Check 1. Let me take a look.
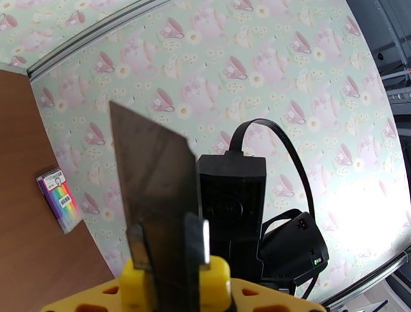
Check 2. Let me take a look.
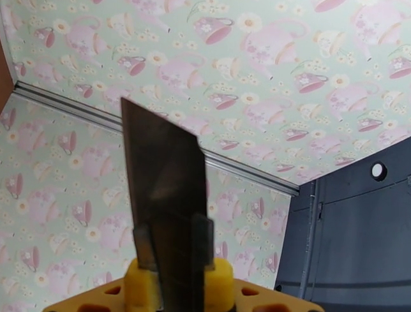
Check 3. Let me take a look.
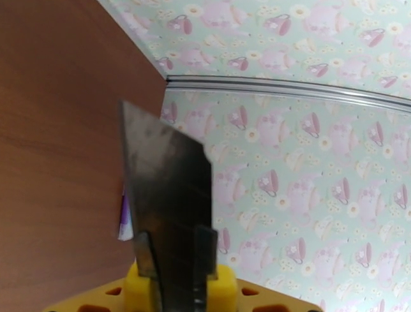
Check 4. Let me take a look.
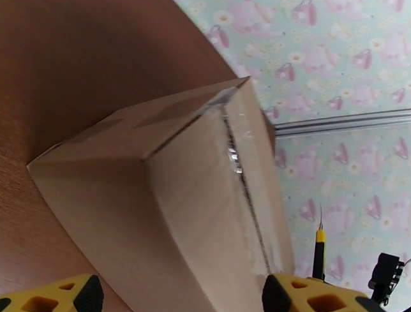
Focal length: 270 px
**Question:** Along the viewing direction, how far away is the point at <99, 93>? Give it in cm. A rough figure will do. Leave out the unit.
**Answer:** 28

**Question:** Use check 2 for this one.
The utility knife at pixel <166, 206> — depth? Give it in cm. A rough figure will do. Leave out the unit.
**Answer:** 6

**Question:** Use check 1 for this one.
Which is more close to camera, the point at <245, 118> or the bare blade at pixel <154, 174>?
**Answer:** bare blade at pixel <154, 174>

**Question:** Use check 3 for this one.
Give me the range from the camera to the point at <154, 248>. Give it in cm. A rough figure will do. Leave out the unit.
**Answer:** 6

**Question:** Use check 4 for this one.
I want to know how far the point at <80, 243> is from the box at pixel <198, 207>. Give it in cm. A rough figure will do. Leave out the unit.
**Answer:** 15

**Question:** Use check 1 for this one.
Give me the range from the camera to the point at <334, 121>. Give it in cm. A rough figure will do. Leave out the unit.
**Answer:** 66

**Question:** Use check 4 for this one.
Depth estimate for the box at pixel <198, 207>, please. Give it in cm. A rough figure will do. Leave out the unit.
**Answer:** 14

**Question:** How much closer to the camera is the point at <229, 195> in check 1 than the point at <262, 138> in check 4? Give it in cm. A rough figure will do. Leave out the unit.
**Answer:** 7

